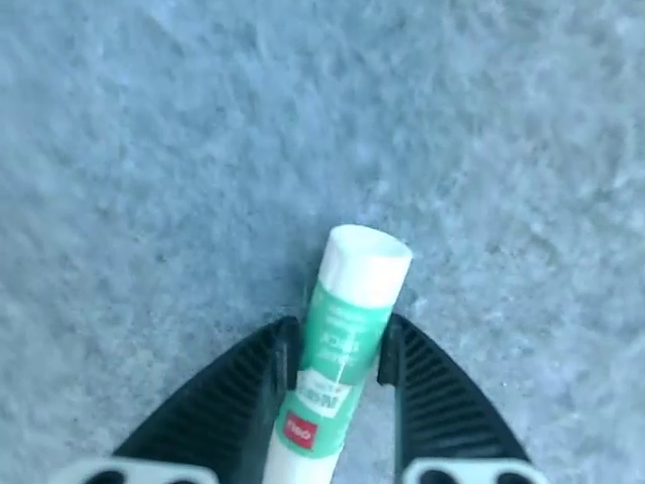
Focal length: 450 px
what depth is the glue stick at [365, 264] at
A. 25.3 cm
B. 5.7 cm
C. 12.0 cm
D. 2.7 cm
C. 12.0 cm
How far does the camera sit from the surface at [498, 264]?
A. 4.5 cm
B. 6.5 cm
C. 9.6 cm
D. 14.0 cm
D. 14.0 cm
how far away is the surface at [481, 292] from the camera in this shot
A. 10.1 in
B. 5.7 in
B. 5.7 in
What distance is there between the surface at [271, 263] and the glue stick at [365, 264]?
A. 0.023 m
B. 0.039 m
B. 0.039 m
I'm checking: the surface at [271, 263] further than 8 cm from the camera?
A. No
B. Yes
B. Yes
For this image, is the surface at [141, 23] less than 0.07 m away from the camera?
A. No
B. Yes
A. No
